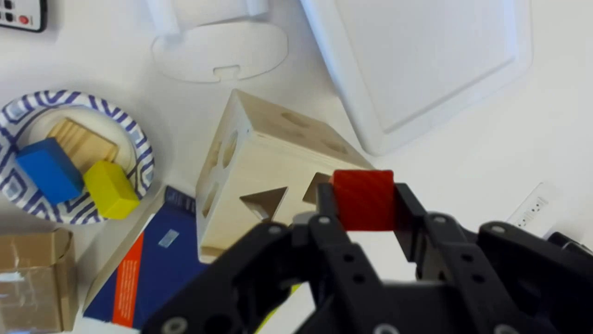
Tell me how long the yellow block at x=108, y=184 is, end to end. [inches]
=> 2.6 inches.
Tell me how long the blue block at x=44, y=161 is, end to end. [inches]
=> 2.5 inches.
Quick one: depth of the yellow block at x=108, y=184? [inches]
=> 13.9 inches.
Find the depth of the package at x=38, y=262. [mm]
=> 361 millimeters.
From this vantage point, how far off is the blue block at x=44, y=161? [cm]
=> 33.2 centimeters.
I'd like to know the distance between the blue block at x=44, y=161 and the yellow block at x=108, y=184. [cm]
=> 6.0 centimeters.
